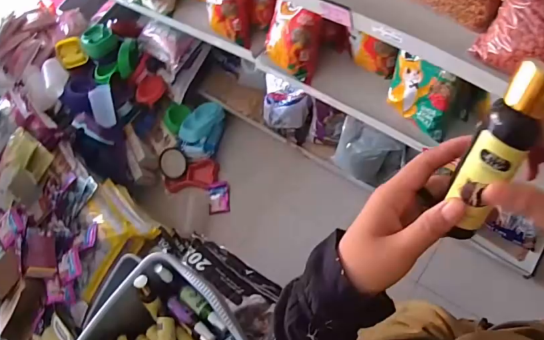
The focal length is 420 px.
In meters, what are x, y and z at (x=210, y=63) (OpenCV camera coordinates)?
(-0.256, -0.403, 1.558)

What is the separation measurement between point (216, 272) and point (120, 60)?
3.055 feet

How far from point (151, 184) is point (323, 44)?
3.029 feet

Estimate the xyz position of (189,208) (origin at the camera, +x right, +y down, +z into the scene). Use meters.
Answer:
(-0.306, 0.132, 1.496)

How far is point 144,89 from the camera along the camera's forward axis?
1514mm

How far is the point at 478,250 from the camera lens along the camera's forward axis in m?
1.14

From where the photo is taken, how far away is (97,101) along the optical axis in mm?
1390

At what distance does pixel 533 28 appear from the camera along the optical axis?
384mm

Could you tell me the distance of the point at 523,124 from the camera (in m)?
0.21

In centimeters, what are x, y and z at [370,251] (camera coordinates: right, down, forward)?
(6.6, 5.5, 27.2)

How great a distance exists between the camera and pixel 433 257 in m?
1.21

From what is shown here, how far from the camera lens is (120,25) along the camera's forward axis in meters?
1.48

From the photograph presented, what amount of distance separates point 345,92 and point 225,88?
30.40 inches

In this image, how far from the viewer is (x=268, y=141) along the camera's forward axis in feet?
4.77

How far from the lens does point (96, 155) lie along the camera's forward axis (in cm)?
141.5
